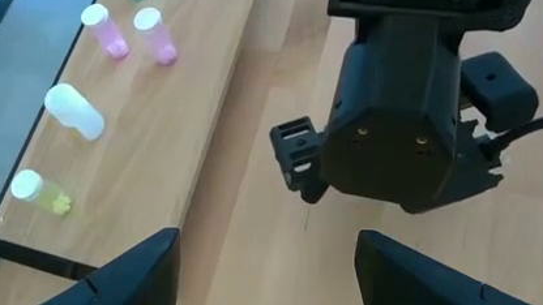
Which way should the gripper move sideways to get away from the white bottle at x=68, y=106, left or right? Answer: right
in the picture, is the yellowish bottle at x=31, y=189 down or up relative to the white bottle at x=68, y=106? Answer: down
Should the gripper move to the right or to the left in order to pull away from the yellowish bottle at x=31, y=189? Answer: right
